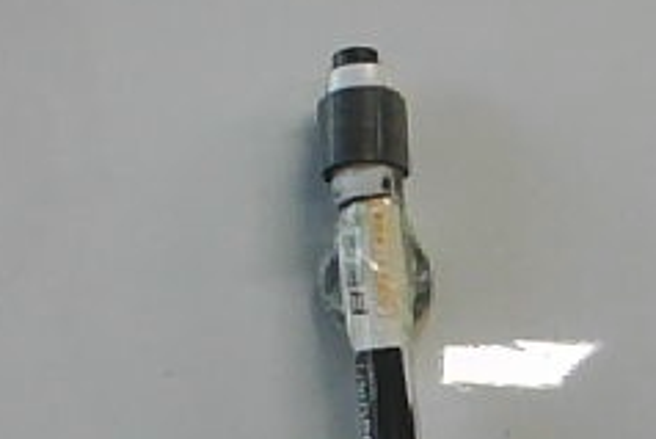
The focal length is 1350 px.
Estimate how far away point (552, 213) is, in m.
0.372
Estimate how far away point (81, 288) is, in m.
0.369
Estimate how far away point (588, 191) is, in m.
0.372
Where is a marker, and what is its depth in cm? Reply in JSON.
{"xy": [384, 277], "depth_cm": 34.5}
